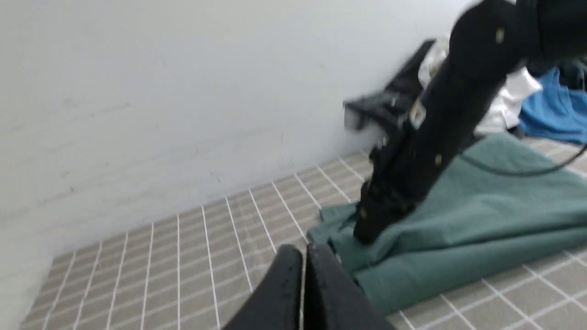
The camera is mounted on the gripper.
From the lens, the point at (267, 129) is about 29 inches away.
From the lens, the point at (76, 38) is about 23 inches away.
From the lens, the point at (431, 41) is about 30 inches away.
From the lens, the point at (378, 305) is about 17 inches away.
